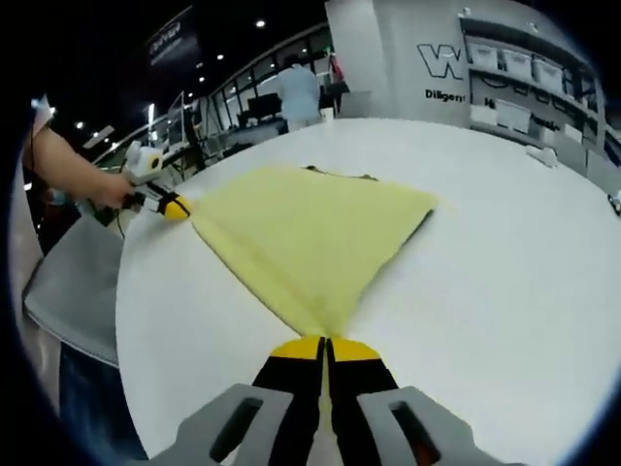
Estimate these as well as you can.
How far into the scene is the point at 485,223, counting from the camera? 7.0 inches
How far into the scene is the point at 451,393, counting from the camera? 3.0 inches
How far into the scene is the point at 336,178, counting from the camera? 12.0 inches
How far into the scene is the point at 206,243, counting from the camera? 9.7 inches
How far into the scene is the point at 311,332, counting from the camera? 5.1 inches
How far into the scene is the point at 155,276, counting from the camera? 8.4 inches
